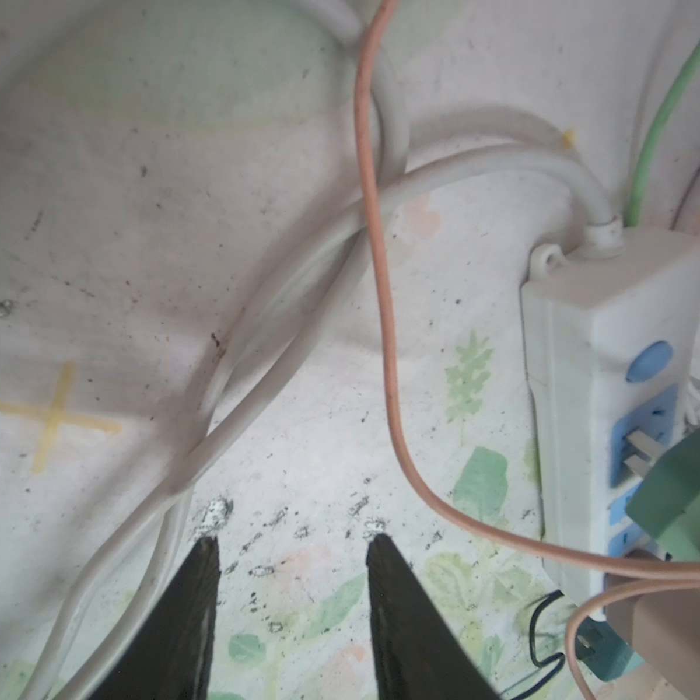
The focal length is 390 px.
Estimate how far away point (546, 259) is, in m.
0.143
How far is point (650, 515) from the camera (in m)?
0.140
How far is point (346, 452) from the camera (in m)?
0.144
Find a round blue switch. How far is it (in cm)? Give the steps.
Location: (653, 360)
Edges: (626, 380), (671, 346)
Apparent size = sqrt((671 - 626)^2 + (380 - 346)^2) = 56 px
Physical size: about 2.1 cm
Distance = focal length * physical size / apparent size = 390 * 2.1 / 56 = 14.6 cm
